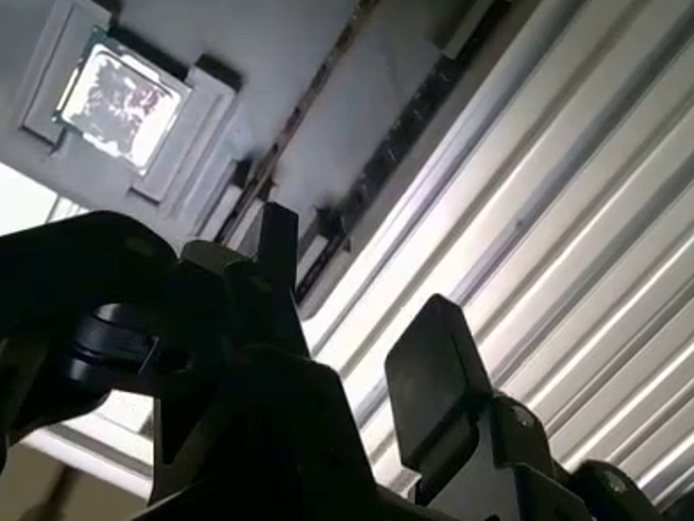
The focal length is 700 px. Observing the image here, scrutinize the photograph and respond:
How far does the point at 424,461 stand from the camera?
0.417 ft

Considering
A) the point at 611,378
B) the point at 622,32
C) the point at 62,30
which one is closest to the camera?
the point at 62,30

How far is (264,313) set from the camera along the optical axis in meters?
0.11

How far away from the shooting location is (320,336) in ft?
1.01

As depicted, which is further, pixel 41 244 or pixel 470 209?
pixel 470 209

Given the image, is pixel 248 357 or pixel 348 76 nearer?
pixel 248 357

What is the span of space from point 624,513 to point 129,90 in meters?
0.20

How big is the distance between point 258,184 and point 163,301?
163 mm

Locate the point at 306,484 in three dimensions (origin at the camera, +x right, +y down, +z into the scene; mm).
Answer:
(-4, 24, 73)

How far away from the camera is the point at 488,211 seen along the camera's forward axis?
0.28 metres

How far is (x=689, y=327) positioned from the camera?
30.7 centimetres

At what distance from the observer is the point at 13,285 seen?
0.09 meters

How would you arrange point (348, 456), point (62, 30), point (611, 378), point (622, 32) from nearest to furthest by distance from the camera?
point (348, 456), point (62, 30), point (622, 32), point (611, 378)

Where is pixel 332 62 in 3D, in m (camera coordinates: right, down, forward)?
(-0.005, -0.069, 0.248)

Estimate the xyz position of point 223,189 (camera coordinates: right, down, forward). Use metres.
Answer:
(-0.046, -0.026, 0.259)

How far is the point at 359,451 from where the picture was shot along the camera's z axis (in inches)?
3.28

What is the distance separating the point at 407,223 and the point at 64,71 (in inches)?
5.44

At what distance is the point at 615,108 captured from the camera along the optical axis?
0.875 ft

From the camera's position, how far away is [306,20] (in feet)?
0.80

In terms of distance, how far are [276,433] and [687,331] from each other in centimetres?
27.6

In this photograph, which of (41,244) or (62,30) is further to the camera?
(62,30)

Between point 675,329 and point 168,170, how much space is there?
22.5 centimetres
